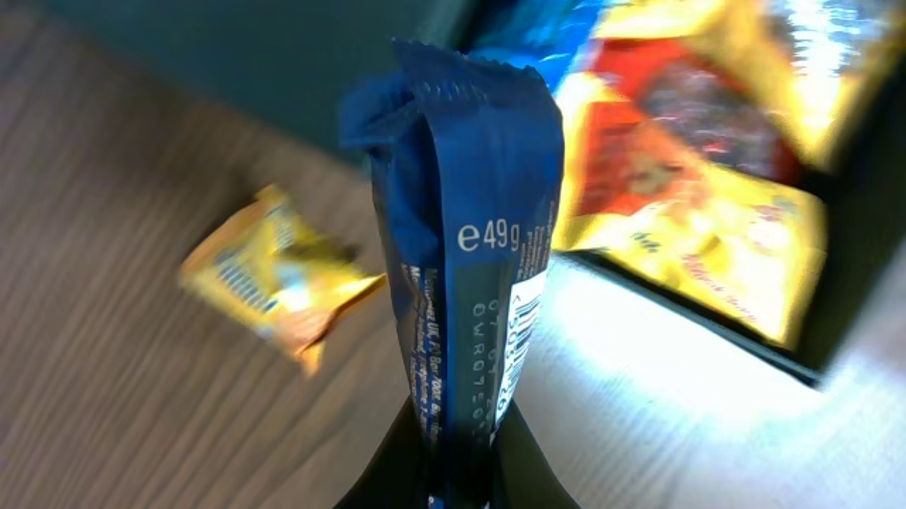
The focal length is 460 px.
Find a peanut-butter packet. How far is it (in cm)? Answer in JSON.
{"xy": [265, 269], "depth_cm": 19.2}
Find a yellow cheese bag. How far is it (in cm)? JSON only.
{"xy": [705, 226], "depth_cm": 15.8}
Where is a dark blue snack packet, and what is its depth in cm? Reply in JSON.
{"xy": [455, 126], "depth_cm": 5.5}
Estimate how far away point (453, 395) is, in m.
0.067
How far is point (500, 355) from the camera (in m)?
0.067
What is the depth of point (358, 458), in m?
0.246
